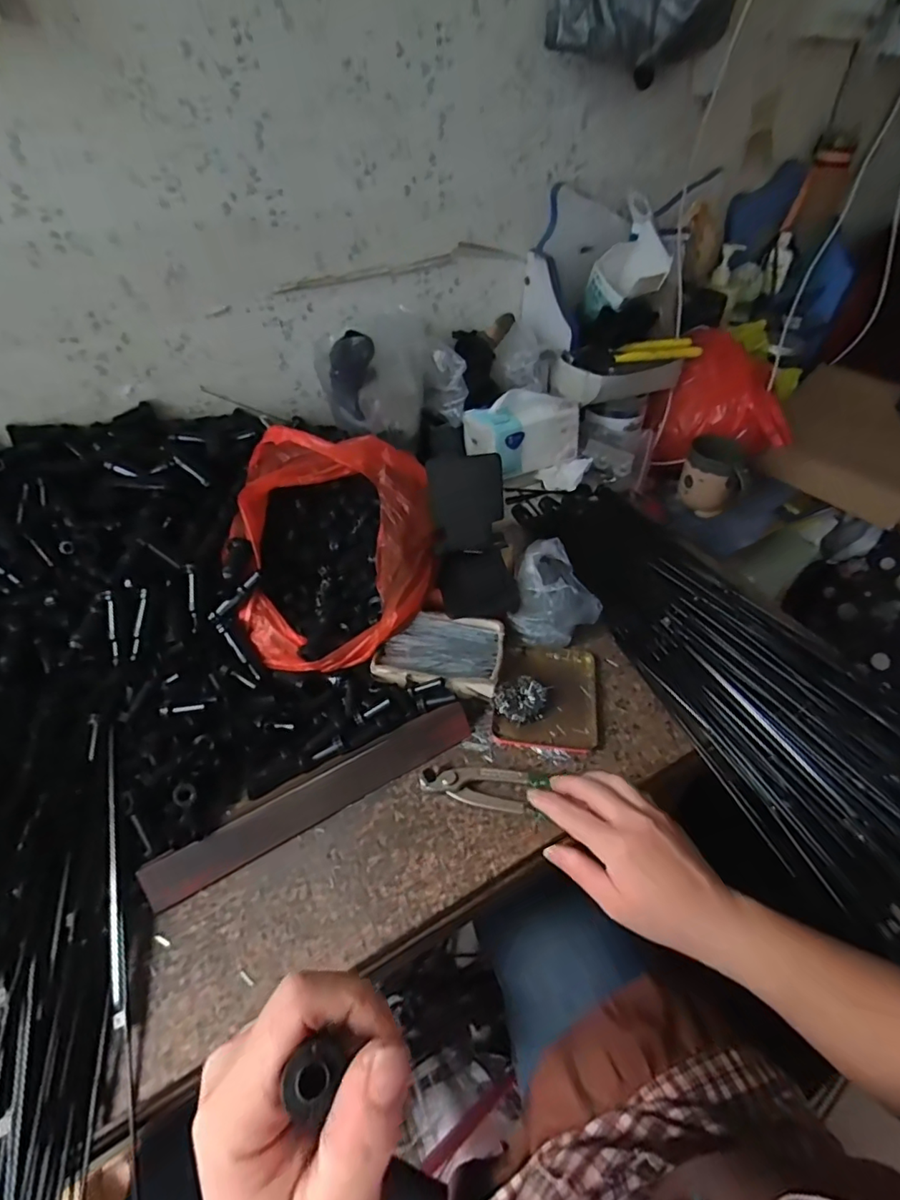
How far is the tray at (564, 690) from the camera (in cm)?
55.0
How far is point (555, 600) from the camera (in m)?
0.587
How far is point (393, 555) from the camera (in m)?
0.500
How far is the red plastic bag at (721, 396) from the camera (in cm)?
82.3
